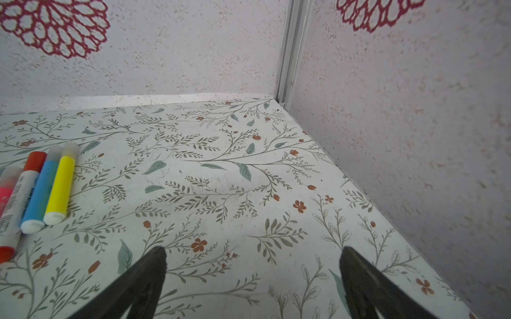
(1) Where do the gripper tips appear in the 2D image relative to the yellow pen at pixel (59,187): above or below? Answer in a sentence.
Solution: In the 2D image, the gripper tips are below the yellow pen at pixel (59,187).
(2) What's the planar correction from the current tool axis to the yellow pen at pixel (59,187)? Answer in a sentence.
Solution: Move the gripper 8.8 in left and 1.5 in down.
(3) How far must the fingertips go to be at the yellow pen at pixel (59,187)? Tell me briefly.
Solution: 9.9 in, roughly.
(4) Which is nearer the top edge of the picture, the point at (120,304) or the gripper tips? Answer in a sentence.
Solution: The gripper tips are closer to the top edge than the point at (120,304).
